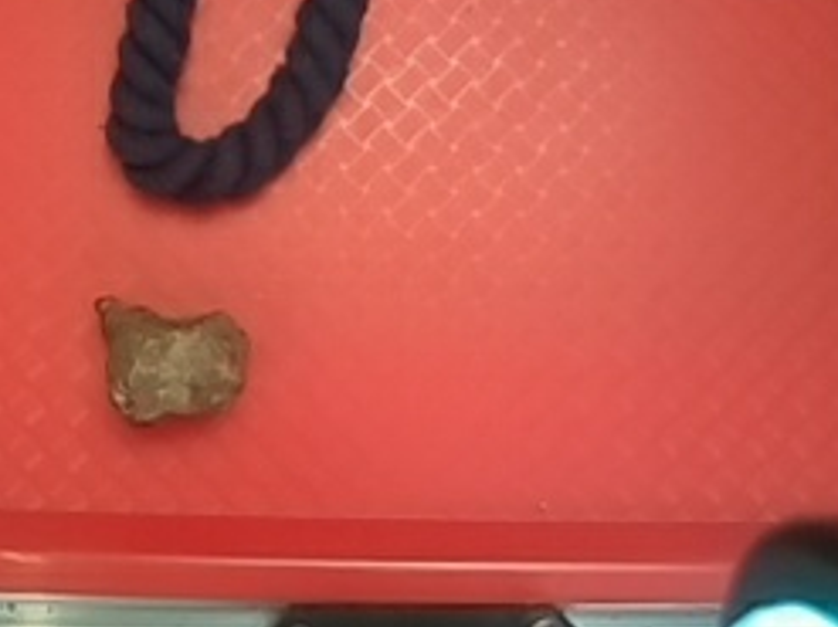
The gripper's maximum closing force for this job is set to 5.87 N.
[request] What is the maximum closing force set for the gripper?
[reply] 5.87 N
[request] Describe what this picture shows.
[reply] A brown, rock-like lump and a loop of thick dark rope lie on a red textured surface, with parts of a gripper at the bottom edge.
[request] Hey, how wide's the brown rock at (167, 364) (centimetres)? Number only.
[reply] 3.4
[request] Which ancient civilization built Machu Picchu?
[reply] Machu Picchu was built by the Inca civilization.
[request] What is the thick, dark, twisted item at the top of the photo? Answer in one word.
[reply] Rope
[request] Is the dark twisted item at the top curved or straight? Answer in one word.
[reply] Curved
